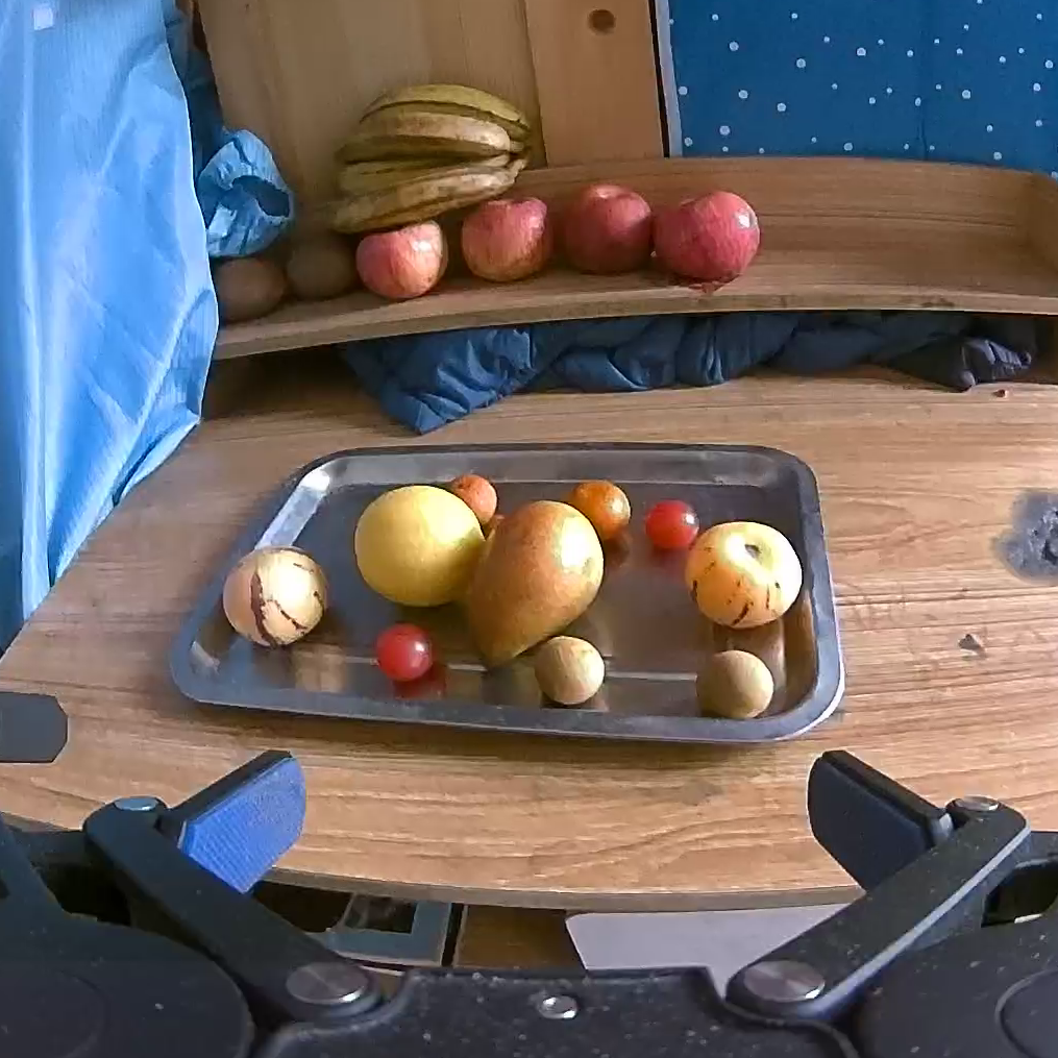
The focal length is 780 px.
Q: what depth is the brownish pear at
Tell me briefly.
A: Depth: 0.316 metres.
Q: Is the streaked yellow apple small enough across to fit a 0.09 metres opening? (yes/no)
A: Yes.
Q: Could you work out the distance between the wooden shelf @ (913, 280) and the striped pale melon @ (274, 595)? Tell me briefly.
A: Looks like 0.441 metres.
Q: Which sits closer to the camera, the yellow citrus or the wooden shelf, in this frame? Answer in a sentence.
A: The yellow citrus is closer to the camera.
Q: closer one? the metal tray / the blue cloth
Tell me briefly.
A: The metal tray, I think.
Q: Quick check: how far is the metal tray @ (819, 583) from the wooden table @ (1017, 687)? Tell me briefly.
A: Somewhere around 0.100 metres.
